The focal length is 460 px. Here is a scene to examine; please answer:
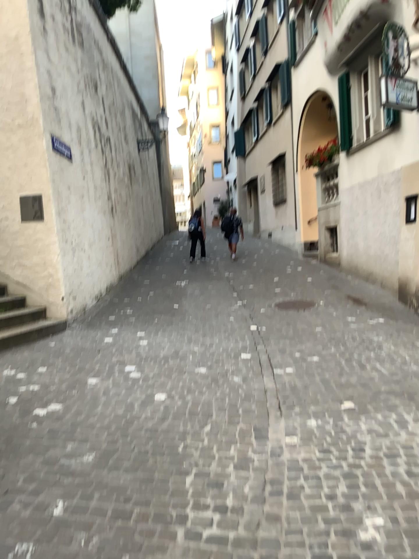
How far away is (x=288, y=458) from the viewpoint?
8.60 ft

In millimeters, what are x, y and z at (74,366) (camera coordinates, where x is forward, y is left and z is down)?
(4312, 1249, 868)

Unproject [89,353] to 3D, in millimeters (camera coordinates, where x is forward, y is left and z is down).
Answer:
(4746, 1218, 822)

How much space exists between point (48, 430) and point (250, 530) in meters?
1.60

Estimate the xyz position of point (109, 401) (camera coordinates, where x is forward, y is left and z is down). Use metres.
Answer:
(3.49, 0.75, 0.97)

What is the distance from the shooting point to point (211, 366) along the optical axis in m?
4.38

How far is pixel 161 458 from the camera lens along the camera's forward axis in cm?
266

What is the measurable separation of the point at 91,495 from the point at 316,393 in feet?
6.38

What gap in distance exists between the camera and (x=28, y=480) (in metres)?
2.44

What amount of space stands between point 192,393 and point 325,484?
154 centimetres

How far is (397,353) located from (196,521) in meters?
2.99

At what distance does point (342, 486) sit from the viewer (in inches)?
90.8

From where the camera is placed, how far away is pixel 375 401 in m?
3.34

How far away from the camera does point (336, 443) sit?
2.76 meters

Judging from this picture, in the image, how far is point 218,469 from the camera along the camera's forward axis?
2.54 m

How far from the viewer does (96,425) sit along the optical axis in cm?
309
